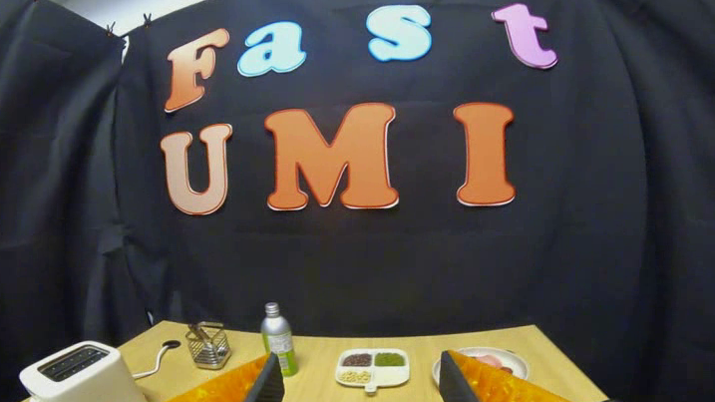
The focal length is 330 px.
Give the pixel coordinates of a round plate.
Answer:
(501, 362)

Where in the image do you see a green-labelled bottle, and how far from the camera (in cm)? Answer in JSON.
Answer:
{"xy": [278, 338], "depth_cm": 59.4}

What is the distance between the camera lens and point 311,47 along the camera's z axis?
0.900m

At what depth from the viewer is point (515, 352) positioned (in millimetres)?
626

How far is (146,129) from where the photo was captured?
103.9 centimetres

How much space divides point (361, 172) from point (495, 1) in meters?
0.790

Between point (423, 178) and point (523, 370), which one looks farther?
point (423, 178)

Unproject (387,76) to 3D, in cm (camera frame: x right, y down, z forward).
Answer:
(8.2, -40.3, 85.8)

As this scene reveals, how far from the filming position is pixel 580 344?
736mm

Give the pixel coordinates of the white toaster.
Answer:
[78, 382]

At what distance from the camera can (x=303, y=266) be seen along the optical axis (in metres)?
0.912

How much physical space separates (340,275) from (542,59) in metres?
0.957

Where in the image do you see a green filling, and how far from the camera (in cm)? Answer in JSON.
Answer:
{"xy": [390, 359], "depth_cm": 65.3}

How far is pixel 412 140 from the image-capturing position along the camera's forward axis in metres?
0.846

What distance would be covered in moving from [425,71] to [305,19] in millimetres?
448

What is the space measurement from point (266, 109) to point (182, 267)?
2.256ft

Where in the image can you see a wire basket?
(208,344)

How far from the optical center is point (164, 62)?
102.0cm

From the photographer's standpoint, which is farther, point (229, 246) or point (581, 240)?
point (229, 246)

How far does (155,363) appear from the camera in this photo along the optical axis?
1.956ft

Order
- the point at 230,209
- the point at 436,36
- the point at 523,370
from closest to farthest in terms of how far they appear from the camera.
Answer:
the point at 523,370
the point at 436,36
the point at 230,209

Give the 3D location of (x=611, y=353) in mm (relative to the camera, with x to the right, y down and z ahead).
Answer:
(822, 542, 697)
